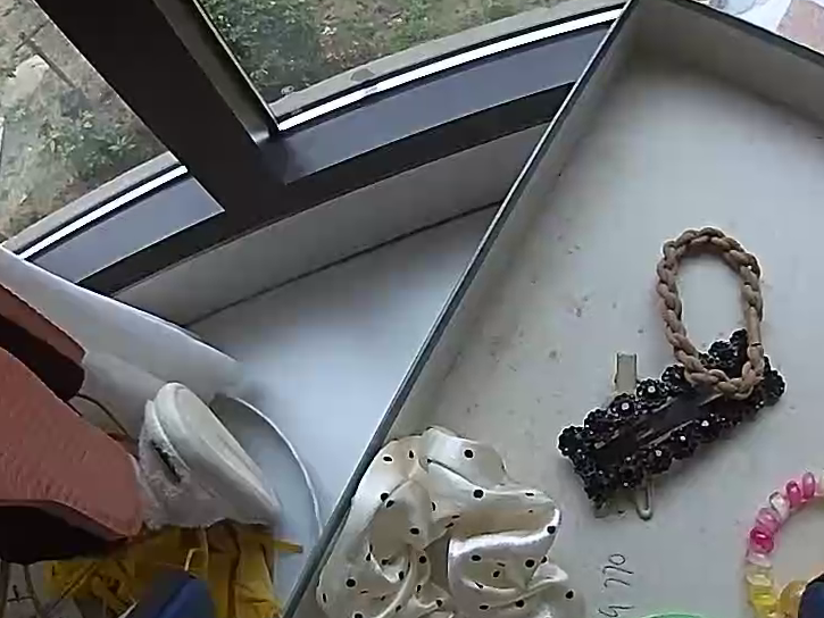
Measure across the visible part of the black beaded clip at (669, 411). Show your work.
Physical span ≈ 3.0 cm
Endpoints: (649, 378), (694, 452)
Apparent span = √((694 - 649)² + (452 - 378)²) = 87 px
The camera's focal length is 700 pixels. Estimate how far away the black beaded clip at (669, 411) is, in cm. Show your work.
Depth = focal length · physical span / apparent span = 700 · 3.0 / 87 = 24.1 cm
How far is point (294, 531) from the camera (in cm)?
82.4
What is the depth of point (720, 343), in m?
0.24
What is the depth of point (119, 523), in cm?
41.6
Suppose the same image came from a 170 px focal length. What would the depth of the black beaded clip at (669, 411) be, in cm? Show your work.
Depth = focal length · physical span / apparent span = 170 · 3.0 / 87 = 5.9 cm
